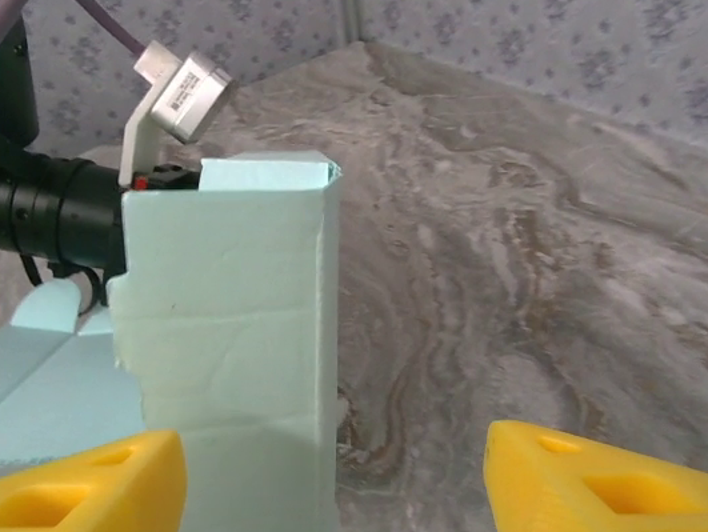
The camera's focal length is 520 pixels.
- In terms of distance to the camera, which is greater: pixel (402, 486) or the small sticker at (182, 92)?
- pixel (402, 486)
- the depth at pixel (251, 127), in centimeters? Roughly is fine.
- 65 centimeters
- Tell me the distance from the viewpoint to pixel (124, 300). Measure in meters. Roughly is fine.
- 0.10 meters
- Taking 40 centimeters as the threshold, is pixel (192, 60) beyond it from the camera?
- no
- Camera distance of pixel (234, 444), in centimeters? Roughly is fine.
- 11 centimeters
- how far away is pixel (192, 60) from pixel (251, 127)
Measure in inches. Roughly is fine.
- 16 inches
